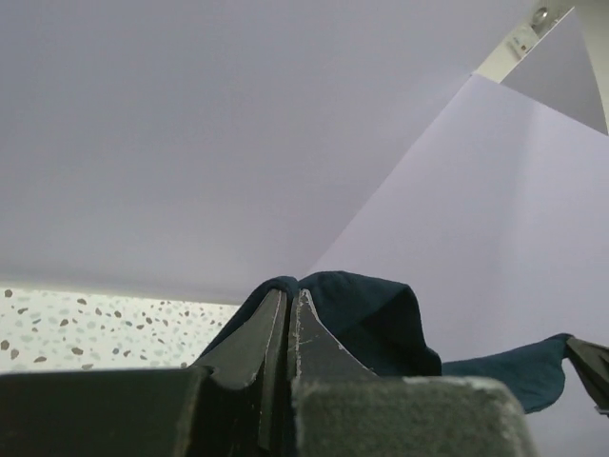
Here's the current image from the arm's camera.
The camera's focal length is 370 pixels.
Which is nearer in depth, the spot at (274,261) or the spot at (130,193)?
Pretty sure it's the spot at (130,193).
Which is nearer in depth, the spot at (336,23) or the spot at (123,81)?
Pretty sure it's the spot at (123,81).
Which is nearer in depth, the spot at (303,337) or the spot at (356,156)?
Pretty sure it's the spot at (303,337).
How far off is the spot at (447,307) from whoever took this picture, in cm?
It's about 91.4 centimetres away.
